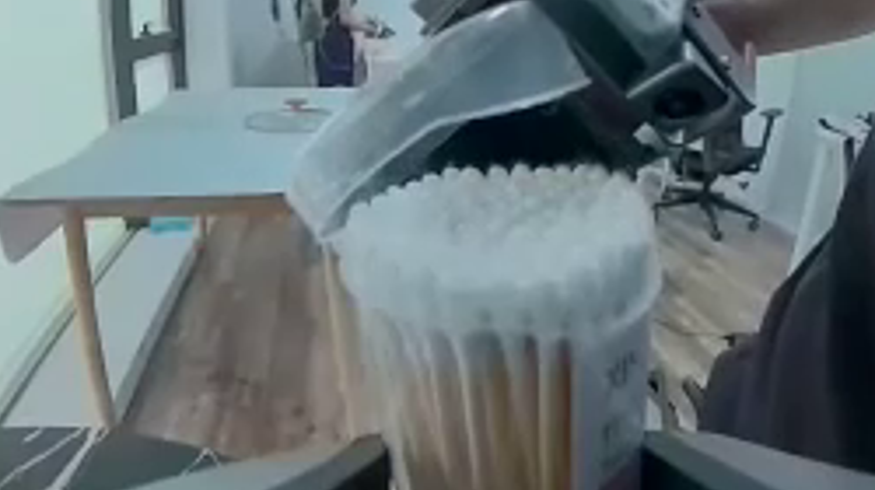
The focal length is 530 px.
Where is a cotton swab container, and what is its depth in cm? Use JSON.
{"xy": [502, 292], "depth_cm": 7.1}
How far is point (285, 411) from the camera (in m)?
1.429
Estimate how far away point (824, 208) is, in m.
2.108
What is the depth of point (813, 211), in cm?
216.3
